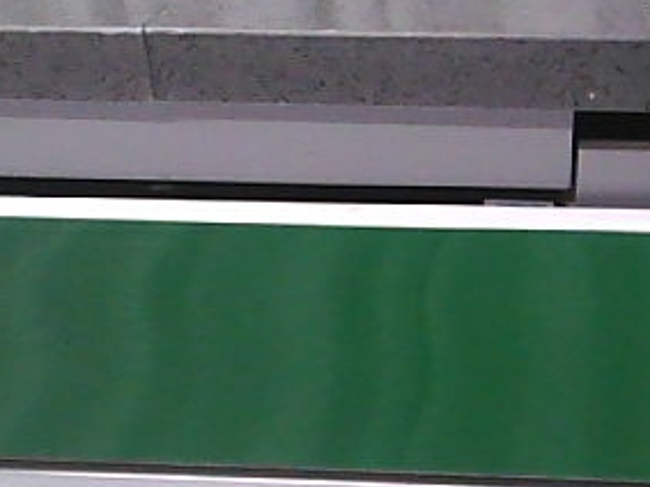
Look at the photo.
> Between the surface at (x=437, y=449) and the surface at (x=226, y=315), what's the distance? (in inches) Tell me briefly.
roughly 4.0 inches
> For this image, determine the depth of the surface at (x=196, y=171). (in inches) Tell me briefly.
The camera is 24.9 inches from the surface at (x=196, y=171).
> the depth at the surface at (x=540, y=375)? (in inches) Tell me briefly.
Around 13.1 inches.
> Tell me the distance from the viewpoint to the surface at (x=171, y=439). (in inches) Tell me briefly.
It's 12.5 inches away.
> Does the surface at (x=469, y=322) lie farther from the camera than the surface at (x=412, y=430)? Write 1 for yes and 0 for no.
1
